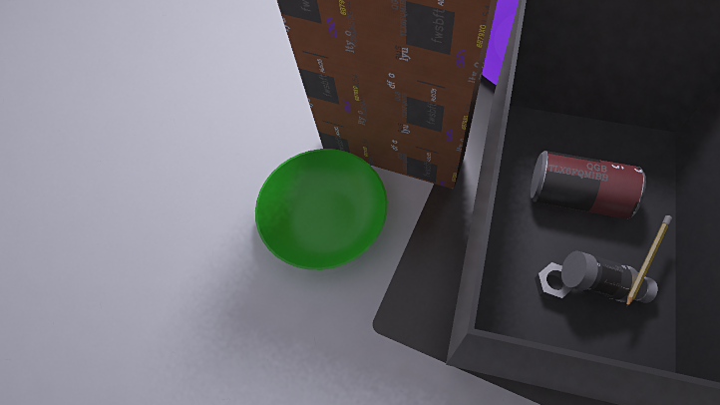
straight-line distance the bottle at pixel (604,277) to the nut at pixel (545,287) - 6.7 centimeters
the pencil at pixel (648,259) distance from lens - 51.9 centimeters
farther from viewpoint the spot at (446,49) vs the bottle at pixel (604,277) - the bottle at pixel (604,277)
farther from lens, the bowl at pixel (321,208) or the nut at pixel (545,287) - the bowl
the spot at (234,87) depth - 74.6 centimeters
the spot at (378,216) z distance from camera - 60.7 centimeters
